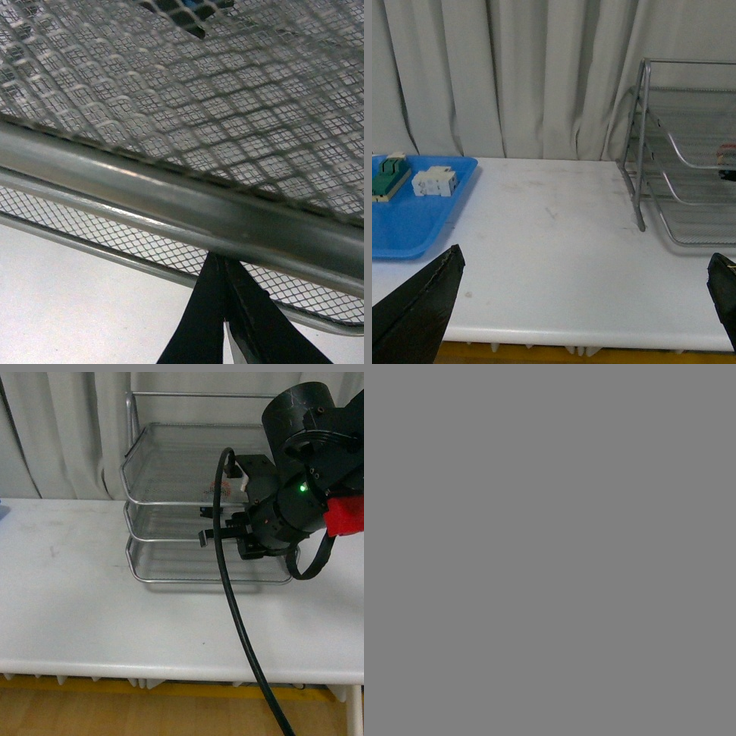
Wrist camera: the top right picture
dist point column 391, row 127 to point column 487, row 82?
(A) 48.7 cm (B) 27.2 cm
(B) 27.2 cm
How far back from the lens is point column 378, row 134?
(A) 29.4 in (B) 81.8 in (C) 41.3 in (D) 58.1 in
(A) 29.4 in
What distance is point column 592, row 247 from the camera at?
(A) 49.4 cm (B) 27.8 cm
(A) 49.4 cm
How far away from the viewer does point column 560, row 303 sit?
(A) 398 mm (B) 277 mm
(A) 398 mm
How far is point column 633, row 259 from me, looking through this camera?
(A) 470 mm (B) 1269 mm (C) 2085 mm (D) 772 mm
(A) 470 mm
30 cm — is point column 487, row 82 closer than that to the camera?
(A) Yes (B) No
(B) No
